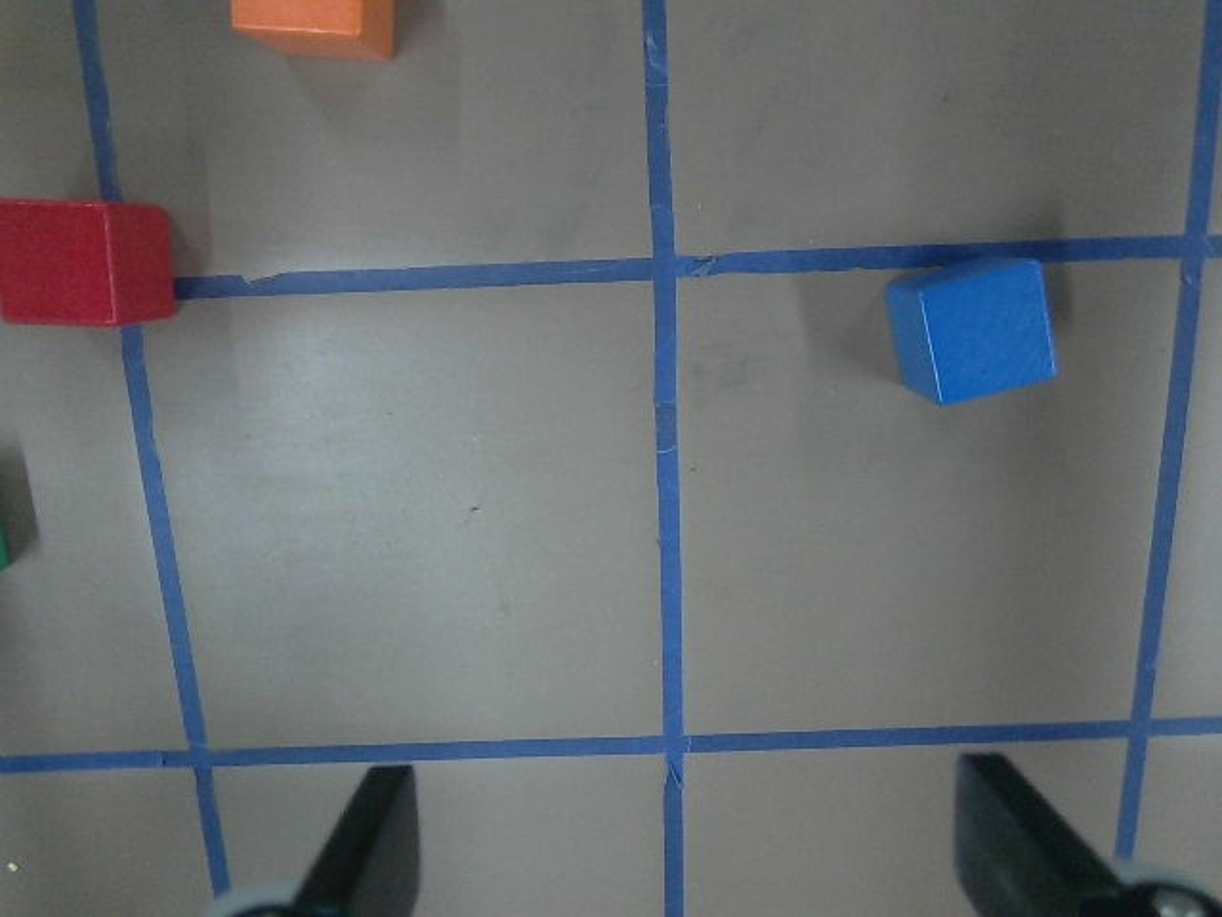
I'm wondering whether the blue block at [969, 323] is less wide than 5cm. no
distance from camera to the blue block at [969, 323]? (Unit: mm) 352mm
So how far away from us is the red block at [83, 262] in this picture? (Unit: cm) 35.1cm
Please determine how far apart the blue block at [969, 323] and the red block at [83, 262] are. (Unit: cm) 35.2cm
